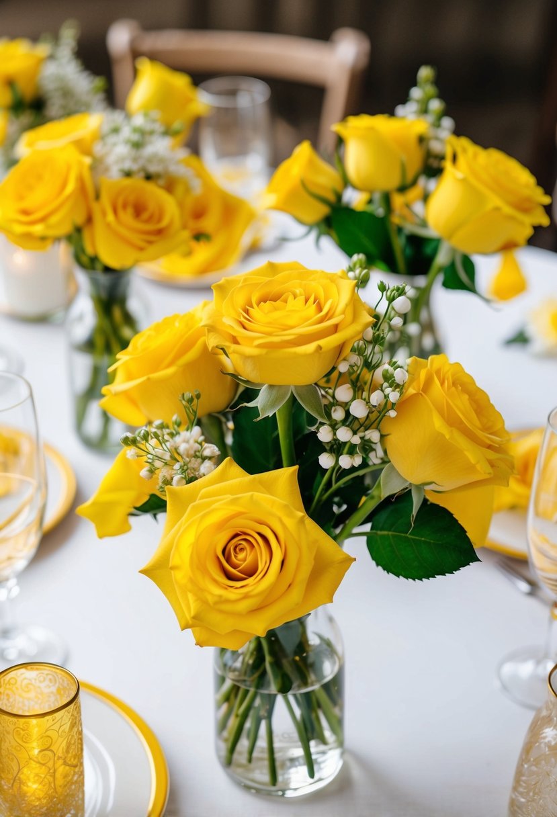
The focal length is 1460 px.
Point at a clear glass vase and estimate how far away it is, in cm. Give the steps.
Position in the image: (281, 707)
Edges: (267, 793), (298, 619)
Size in the image = sqrt((298 - 267)^2 + (793 - 619)^2) = 177 px
Real size: about 10.8 cm
Depth = focal length * real size / size in the image = 1460 * 10.8 / 177 = 89.1 cm
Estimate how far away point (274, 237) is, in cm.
146.8
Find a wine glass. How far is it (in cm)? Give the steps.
Position in the image: (237, 134)
Edges: (232, 76), (245, 197)
Size in the image = sqrt((245 - 232)^2 + (197 - 76)^2) = 122 px
Real size: about 13.2 cm
Depth = focal length * real size / size in the image = 1460 * 13.2 / 122 = 158.0 cm
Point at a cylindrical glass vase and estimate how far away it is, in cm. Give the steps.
Position in the image: (99, 348)
Edges: (91, 446), (109, 271)
Size in the image = sqrt((109 - 91)^2 + (446 - 271)^2) = 176 px
Real size: about 14.2 cm
Depth = focal length * real size / size in the image = 1460 * 14.2 / 176 = 117.8 cm
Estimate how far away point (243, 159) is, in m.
1.601
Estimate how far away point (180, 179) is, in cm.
113.7
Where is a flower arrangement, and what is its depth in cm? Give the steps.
Position in the image: (294, 485)
Edges: (257, 783), (318, 273)
Size in the image = sqrt((318 - 257)^2 + (783 - 273)^2) = 514 px
Real size: about 28.5 cm
Depth = focal length * real size / size in the image = 1460 * 28.5 / 514 = 81.0 cm
